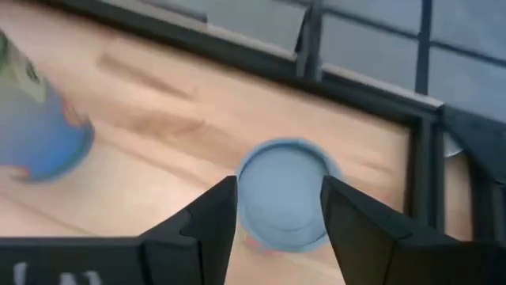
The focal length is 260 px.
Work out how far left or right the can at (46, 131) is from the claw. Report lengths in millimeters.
Left: 147 mm.

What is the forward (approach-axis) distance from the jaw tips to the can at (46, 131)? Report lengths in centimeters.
6.3 cm.

